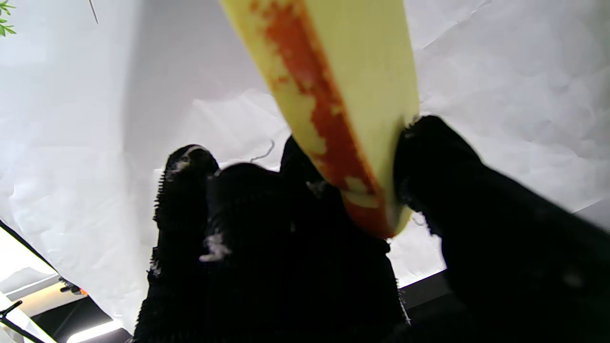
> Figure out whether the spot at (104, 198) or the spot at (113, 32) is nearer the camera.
spot at (113, 32)
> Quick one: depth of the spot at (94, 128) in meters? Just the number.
0.591
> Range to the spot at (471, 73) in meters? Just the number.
0.549
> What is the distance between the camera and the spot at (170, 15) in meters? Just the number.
0.537
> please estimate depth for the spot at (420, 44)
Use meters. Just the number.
0.522
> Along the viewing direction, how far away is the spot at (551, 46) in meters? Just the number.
0.548
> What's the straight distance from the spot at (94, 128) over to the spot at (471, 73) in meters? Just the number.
0.842
